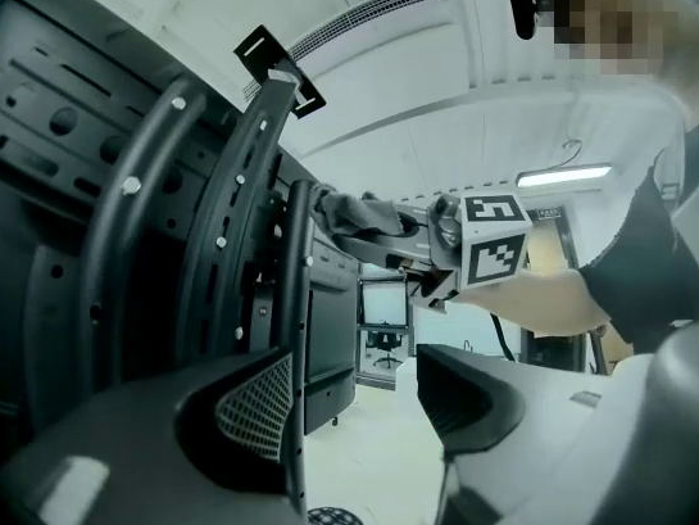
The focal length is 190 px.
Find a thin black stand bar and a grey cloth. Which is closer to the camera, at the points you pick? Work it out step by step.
Thin black stand bar: at (293, 286), depth: about 25.1 cm
Grey cloth: at (337, 213), depth: about 17.3 cm
Compare the depths: 17.3 < 25.1
Closer to the camera: grey cloth
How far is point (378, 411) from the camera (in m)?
2.095
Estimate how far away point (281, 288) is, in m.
0.249
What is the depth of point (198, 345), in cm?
15.8
